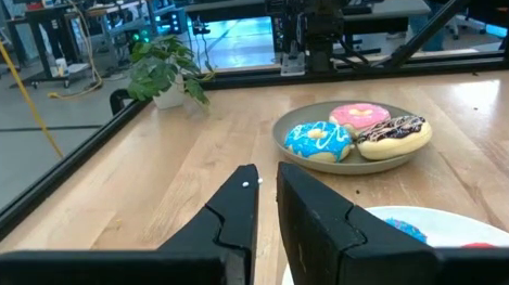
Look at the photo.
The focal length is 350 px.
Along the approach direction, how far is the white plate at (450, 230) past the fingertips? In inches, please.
5.7 in along the approach axis.

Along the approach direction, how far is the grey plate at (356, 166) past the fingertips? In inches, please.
9.8 in along the approach axis.

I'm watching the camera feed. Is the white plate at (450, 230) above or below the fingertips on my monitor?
In the image, the white plate at (450, 230) is below the fingertips.

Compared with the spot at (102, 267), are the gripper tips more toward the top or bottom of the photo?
The gripper tips are nearer the top of the photo than the spot at (102, 267).

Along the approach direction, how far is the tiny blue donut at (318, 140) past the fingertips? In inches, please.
11.6 in along the approach axis.

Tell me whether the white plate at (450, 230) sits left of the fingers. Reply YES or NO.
NO.

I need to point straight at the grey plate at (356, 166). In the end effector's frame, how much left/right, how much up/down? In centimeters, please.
You'd move 12.8 cm right and 13.5 cm down.

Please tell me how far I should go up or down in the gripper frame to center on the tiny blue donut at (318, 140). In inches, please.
Go 4.9 in down.

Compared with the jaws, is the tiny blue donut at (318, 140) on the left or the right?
Right!

